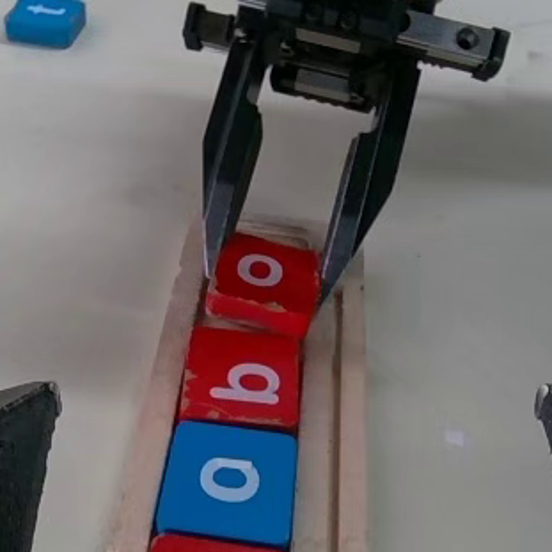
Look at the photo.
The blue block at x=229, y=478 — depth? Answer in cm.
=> Roughly 17.0 cm
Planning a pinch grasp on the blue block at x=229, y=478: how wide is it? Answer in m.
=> Roughly 0.031 m
